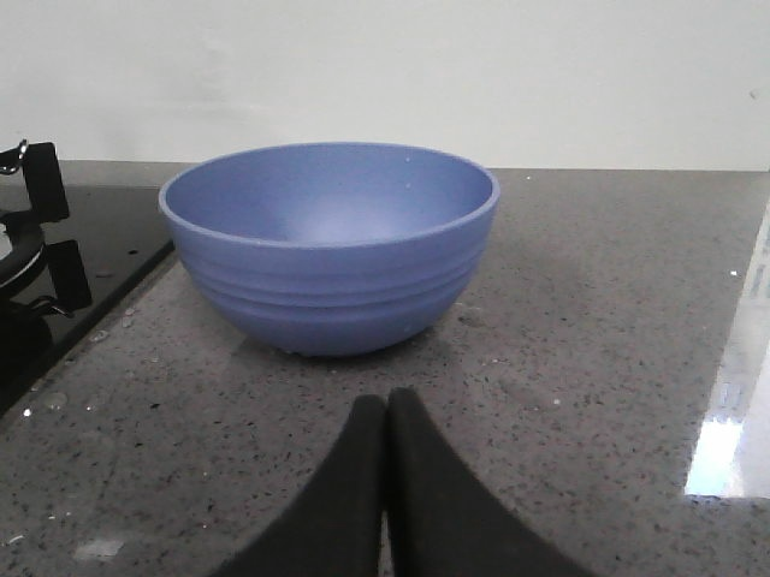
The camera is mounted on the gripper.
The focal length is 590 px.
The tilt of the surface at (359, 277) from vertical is 10°.
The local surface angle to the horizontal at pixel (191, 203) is 68°.
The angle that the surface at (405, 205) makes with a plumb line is 17°.
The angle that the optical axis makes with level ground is 27°.
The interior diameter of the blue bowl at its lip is 14.6 cm.
